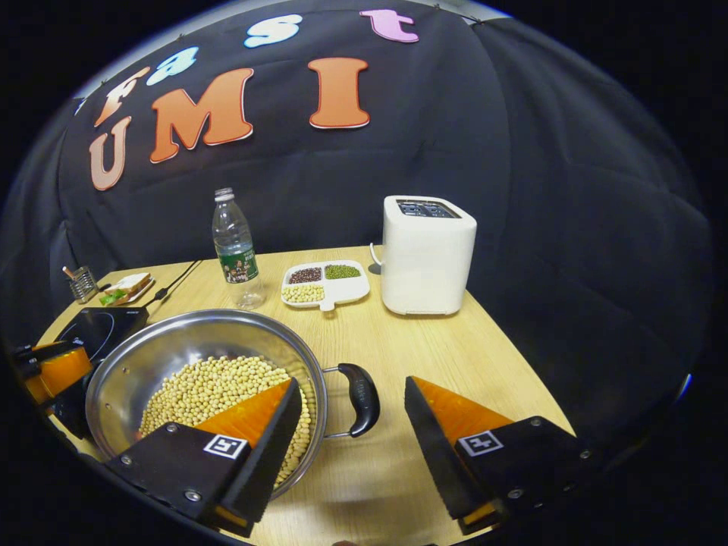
measured depth of pixel 461,362 (inches) = 10.3
closer to camera (pixel 467,218 vs pixel 523,258) = pixel 467,218
farther from lens, pixel 195,283 or pixel 456,384 = pixel 195,283
depth to pixel 459,181 (inches) = 25.2
pixel 492,346 range from camera (inches) = 11.1
